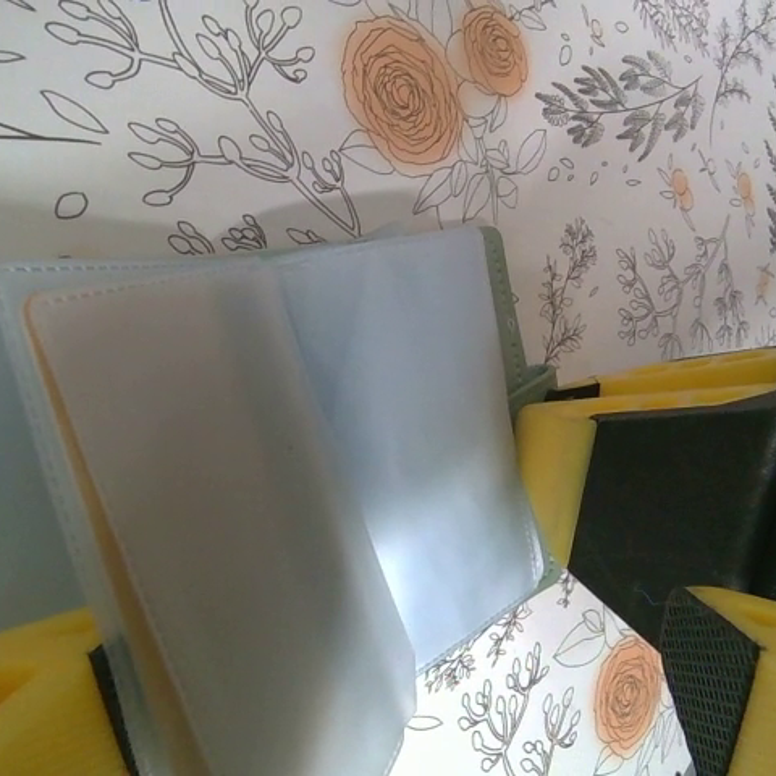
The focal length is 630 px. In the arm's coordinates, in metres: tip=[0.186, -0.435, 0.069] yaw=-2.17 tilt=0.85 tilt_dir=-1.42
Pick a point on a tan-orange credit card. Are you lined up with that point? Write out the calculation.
Tan-orange credit card: pixel (96, 516)
Where the gripper would land if it went straight down: (333, 590)
Gap right in the picture ≈ -0.041 m
Gap up in the picture ≈ 0.017 m
Picture right, in the arm's axes = (cos(yaw), sin(yaw)) = (cos(-2.17), sin(-2.17)) = (-0.564, -0.826)
Picture up, in the arm's axes = (-sin(yaw), cos(yaw)) = (0.826, -0.564)
Move = gap right × picture right + gap up × picture up = -0.041 × (-0.564, -0.826) + 0.017 × (0.826, -0.564) = (0.037, 0.024) m
New position = tip + move = (0.186, -0.435) + (0.037, 0.024) = (0.223, -0.411) m
Distance to move = √(0.037² + 0.024²) = 0.044 m
Lined up (within 0.02 m)? 0.044 ≥ 0.02, so no
